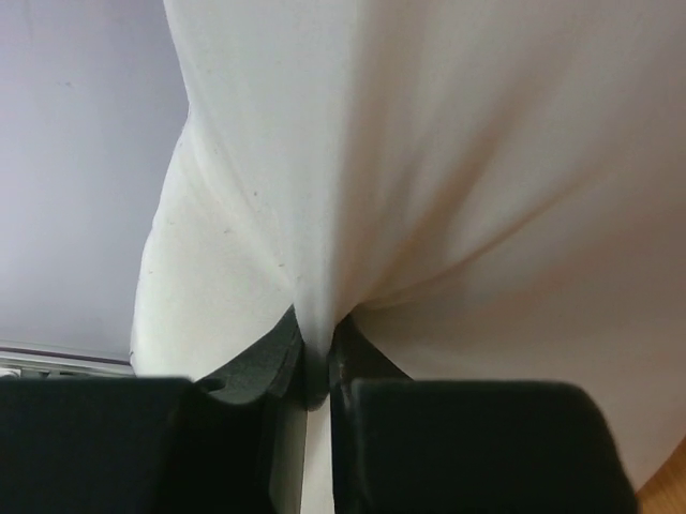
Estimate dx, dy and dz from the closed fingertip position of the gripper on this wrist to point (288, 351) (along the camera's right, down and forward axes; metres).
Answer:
(-0.005, 0.003, -0.054)

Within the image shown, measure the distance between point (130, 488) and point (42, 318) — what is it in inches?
28.99

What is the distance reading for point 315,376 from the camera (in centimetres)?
12.0

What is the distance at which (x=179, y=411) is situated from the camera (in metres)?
0.037

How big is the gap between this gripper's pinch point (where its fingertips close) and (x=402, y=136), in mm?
71

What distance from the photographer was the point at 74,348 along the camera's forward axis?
67.5 cm

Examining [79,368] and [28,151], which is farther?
[79,368]

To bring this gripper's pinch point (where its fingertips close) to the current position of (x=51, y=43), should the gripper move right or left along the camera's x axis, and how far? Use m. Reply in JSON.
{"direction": "left", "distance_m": 0.227}

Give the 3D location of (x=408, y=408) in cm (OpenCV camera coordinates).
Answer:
(0.5, 1.2, 3.3)

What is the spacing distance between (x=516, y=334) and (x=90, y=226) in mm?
485

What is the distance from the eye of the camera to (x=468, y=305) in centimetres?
16.3

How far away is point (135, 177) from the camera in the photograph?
1.408ft

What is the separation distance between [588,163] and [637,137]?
1.8cm

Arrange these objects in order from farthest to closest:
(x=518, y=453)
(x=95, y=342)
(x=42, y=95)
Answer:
(x=95, y=342), (x=42, y=95), (x=518, y=453)

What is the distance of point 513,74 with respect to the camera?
149 millimetres

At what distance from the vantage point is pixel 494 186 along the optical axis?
156mm

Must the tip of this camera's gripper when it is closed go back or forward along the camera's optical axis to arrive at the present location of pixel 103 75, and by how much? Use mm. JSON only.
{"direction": "forward", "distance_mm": 205}

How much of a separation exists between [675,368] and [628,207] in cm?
6.9

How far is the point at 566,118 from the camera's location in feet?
0.490

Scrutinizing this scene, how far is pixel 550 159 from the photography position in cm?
15.2

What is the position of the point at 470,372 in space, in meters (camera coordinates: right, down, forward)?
(0.051, 0.047, 0.164)

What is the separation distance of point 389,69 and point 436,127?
1.09 inches

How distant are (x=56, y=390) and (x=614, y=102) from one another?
177 mm

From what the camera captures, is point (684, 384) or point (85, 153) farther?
point (85, 153)

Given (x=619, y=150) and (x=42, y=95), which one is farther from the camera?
(x=42, y=95)

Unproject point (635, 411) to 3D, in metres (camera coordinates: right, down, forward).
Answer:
(0.121, 0.065, 0.169)

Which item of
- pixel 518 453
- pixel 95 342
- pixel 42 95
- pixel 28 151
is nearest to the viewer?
pixel 518 453
